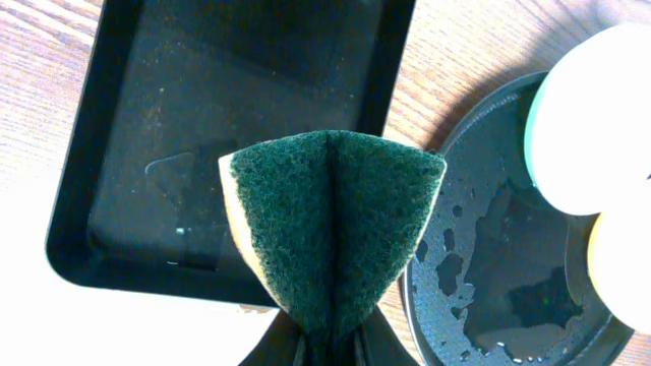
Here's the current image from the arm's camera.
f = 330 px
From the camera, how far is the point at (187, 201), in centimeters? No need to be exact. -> 24 centimeters
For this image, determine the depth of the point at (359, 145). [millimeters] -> 83 millimeters
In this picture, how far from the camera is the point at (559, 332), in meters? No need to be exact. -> 0.39 meters
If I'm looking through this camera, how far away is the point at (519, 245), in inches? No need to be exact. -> 14 inches
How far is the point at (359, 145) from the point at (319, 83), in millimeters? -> 197 millimeters
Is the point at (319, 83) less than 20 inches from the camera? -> yep
